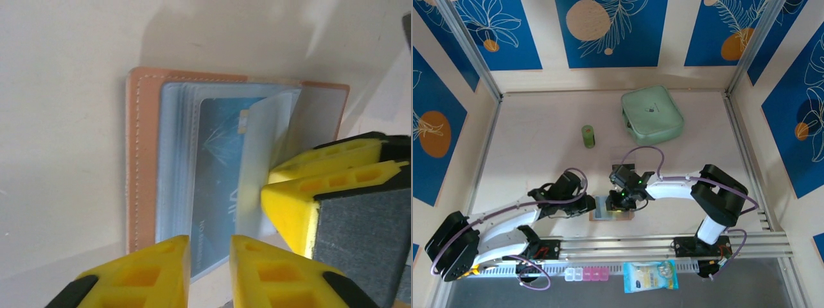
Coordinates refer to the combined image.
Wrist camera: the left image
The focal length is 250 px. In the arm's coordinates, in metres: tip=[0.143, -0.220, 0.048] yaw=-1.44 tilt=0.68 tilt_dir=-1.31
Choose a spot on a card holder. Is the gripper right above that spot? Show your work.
Card holder: pixel (137, 160)
Spot straight below the gripper: (174, 217)
Error right in the picture ≈ -0.011 m
Error up in the picture ≈ 0.028 m
Picture right, in the arm's axes = (cos(yaw), sin(yaw)) = (cos(-1.44), sin(-1.44)) = (0.130, -0.991)
Picture up, in the arm's axes = (-sin(yaw), cos(yaw)) = (0.991, 0.130)
Move = error right × picture right + error up × picture up = -0.011 × (0.130, -0.991) + 0.028 × (0.991, 0.130) = (0.026, 0.015) m
Target = tip + move = (0.143, -0.220) + (0.026, 0.015) = (0.169, -0.205) m
Distance to move = √(0.026² + 0.015²) = 0.030 m
Lined up (within 0.02 m)? 0.030 ≥ 0.02, so no
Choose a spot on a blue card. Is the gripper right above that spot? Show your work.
Blue card: pixel (218, 173)
Spot straight below the gripper: (174, 217)
Error right in the picture ≈ 0.023 m
Error up in the picture ≈ 0.015 m
Picture right, in the arm's axes = (cos(yaw), sin(yaw)) = (cos(-1.44), sin(-1.44)) = (0.130, -0.991)
Picture up, in the arm's axes = (-sin(yaw), cos(yaw)) = (0.991, 0.130)
Move = error right × picture right + error up × picture up = 0.023 × (0.130, -0.991) + 0.015 × (0.991, 0.130) = (0.018, -0.021) m
Target = tip + move = (0.143, -0.220) + (0.018, -0.021) = (0.161, -0.241) m
Distance to move = √(0.018² + (-0.021)²) = 0.028 m
Lined up (within 0.02 m)? 0.028 ≥ 0.02, so no
